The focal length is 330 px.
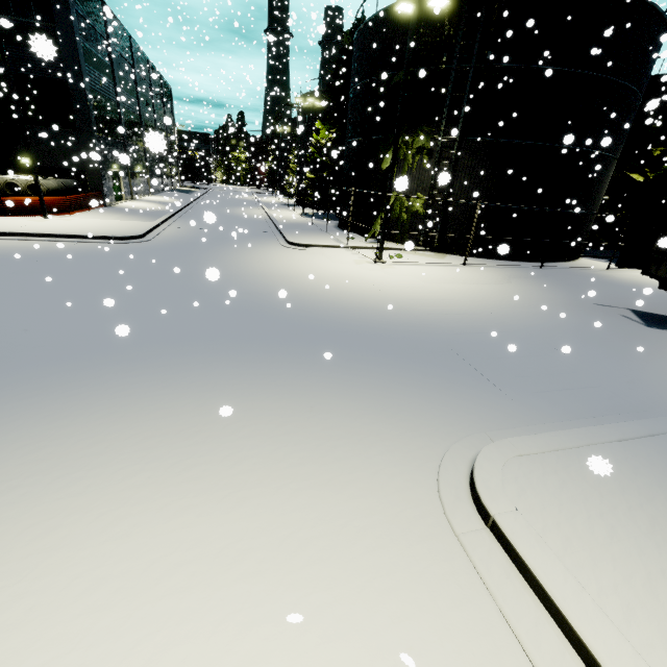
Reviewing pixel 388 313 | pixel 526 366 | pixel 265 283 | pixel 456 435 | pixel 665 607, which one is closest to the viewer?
pixel 665 607

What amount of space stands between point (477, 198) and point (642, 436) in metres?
16.4

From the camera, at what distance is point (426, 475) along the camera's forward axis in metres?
4.51

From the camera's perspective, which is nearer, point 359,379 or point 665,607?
point 665,607

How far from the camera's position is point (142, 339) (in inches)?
290

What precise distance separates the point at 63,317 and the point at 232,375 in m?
5.04

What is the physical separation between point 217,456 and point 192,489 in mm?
547

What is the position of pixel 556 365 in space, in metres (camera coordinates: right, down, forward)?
(5.30, 0.76, 7.95)

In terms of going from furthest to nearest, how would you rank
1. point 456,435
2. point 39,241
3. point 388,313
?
point 39,241
point 388,313
point 456,435

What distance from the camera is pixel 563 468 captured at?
14.8 feet

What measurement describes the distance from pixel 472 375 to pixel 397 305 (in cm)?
426

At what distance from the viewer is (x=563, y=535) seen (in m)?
3.60

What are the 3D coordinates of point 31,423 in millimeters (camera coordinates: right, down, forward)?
(-4326, 1292, 4781)

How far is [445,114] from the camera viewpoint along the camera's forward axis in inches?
683

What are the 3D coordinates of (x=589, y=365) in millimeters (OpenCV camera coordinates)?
(6209, 771, 8094)

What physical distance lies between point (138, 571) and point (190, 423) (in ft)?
6.98

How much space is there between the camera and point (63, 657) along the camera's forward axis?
8.46 ft

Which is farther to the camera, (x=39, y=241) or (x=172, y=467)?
(x=39, y=241)

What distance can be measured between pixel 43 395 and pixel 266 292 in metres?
6.61

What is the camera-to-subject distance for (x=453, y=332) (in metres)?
9.20

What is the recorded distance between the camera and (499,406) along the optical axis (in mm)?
6148

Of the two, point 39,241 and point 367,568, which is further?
point 39,241

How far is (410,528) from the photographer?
12.4 feet
